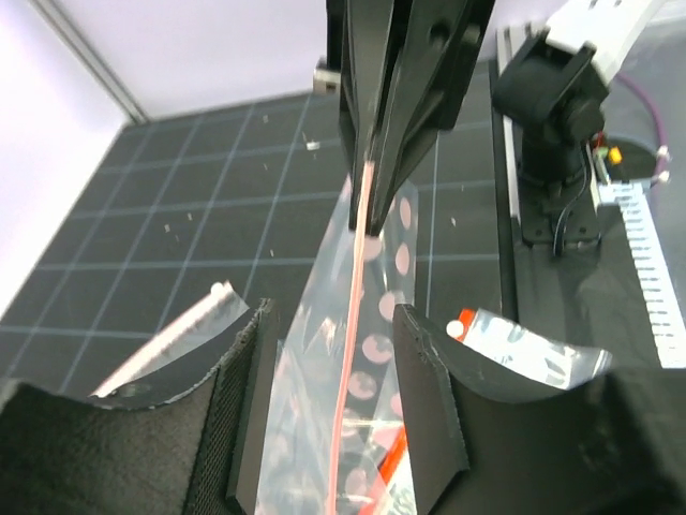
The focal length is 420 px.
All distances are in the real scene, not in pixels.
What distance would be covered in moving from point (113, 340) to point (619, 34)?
2.018 ft

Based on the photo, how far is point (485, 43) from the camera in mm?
656

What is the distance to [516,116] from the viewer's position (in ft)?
1.25

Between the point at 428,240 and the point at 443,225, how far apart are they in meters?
0.03

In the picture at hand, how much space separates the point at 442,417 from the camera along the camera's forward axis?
0.08m

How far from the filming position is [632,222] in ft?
1.34

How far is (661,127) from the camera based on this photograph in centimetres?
45.4

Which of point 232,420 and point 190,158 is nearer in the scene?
point 232,420

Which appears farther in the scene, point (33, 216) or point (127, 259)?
point (33, 216)

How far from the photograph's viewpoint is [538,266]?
0.41 metres

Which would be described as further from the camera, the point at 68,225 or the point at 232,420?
the point at 68,225

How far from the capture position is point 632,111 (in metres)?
0.48

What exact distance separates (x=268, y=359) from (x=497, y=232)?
1.229ft

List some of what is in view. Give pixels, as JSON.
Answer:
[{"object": "zip-top bag", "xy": [321, 322]}]

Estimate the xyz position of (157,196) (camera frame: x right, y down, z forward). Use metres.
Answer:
(-0.299, -0.100, 0.669)

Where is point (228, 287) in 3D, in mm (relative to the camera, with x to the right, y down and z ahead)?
(-141, 33, 515)

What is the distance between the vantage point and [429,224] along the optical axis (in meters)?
0.48

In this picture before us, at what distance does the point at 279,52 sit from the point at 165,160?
272 mm
